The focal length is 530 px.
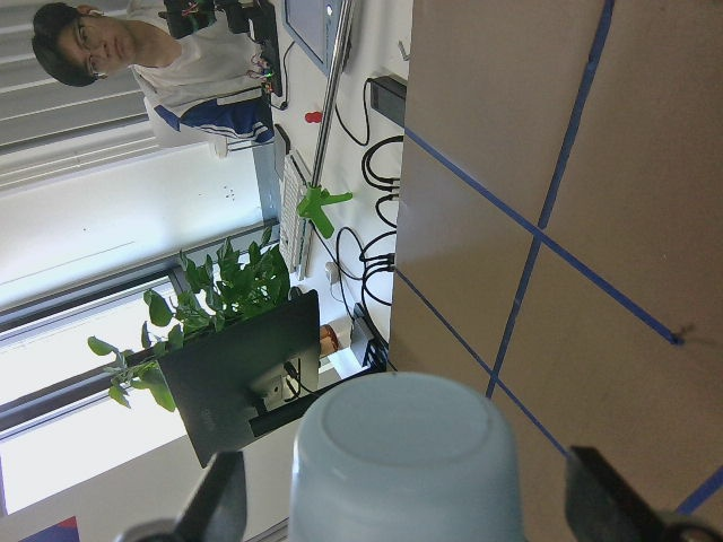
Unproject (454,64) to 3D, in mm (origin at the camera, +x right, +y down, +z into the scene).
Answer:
(93, -212, 540)

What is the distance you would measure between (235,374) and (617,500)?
38.65 inches

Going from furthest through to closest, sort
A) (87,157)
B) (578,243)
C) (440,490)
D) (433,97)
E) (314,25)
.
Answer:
1. (87,157)
2. (314,25)
3. (433,97)
4. (578,243)
5. (440,490)

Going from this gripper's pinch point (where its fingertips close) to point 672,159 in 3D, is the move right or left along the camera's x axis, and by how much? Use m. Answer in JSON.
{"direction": "right", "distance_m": 0.208}

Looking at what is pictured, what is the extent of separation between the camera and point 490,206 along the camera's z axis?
0.569 meters

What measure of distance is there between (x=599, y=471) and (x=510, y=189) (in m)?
0.435

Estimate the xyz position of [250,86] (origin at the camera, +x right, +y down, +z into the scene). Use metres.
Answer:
(-0.315, -0.512, 1.455)

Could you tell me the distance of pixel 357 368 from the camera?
4.409 ft

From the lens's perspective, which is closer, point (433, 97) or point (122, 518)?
point (433, 97)

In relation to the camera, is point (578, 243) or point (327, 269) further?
point (327, 269)

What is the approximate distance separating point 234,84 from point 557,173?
1178 millimetres

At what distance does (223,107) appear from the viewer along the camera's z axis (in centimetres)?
145.9

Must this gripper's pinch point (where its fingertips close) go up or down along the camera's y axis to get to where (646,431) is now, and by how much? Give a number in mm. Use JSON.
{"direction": "down", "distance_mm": 92}

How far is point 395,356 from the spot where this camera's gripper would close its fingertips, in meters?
0.803

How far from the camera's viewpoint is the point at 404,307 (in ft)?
2.788

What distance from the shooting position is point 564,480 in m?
0.630

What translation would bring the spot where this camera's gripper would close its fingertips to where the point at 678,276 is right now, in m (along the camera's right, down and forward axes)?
(0.229, -0.054, 0.241)

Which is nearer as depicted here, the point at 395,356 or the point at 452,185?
the point at 452,185

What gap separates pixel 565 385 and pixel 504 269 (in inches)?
5.53

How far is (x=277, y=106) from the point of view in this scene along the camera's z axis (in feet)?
4.060

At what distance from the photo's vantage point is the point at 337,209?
1146 mm

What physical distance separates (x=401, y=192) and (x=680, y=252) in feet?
1.297

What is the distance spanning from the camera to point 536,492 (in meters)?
0.695

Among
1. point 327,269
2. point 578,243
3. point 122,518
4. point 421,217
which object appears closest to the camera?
point 578,243

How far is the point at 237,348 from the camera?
98.9 cm

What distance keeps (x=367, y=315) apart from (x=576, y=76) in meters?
0.810

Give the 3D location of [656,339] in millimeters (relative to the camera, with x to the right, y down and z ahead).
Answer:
(245, 57, 439)
